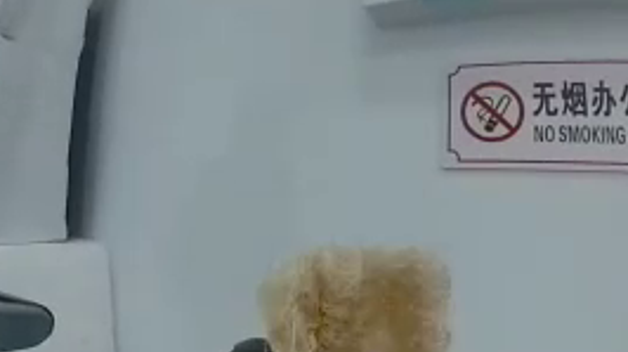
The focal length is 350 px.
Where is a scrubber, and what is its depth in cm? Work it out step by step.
Pixel: (357, 305)
Endpoints: (257, 301), (448, 318)
Size in the image = √((448 - 257)² + (318 - 301)²) = 192 px
True size ≈ 6.5 cm
Distance from the camera = focal length · true size / size in the image = 350 · 6.5 / 192 = 11.8 cm
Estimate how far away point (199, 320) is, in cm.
50.2
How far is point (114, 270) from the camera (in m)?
0.60
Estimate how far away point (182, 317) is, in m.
0.52
